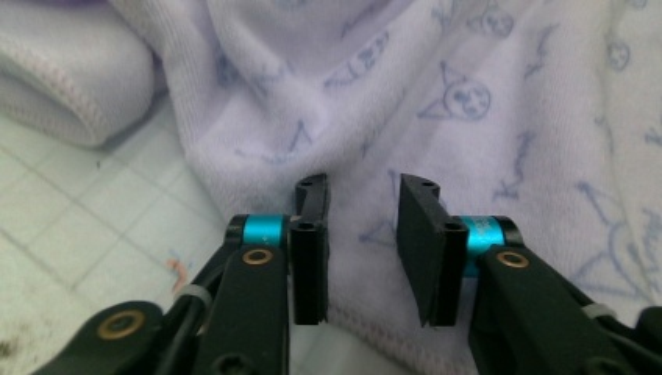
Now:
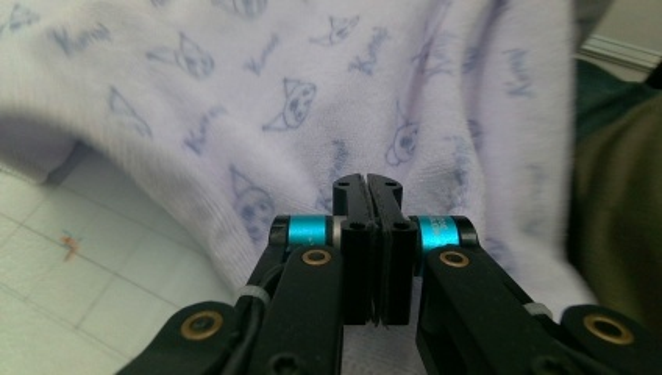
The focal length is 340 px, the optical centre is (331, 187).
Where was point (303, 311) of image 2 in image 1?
on the gripper
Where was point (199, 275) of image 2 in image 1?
[335, 335]
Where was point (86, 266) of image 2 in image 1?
hidden
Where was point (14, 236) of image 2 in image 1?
[113, 249]
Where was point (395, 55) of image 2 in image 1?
[562, 77]
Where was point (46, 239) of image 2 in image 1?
[148, 259]
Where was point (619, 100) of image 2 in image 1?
out of view
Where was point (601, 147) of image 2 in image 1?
out of view
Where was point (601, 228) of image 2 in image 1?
out of view
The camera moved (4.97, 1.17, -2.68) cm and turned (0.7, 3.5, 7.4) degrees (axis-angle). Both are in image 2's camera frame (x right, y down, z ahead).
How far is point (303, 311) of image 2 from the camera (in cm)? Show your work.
Match in image 1: it moves with the camera, so can't triangulate
Depth ≈ 5.8 cm
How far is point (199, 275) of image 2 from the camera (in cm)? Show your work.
Match in image 1: (335, 335)
Lens distortion: small
Without the rotation = (335, 335) rotated by (-0.7, -3.5, -7.4) degrees = (334, 339)
Shift in x = 334 - 199 = 135 px
Pixels from centre = 334 - 331 = 3 px
Depth = (focal length * move right - pixels from centre * move ahead) / shift = (340 * 4.97 - 3 * (-2.68)) / 135 = (1689.8 - (-8.04)) / 135 = 1697.84 / 135 = 12.6 cm
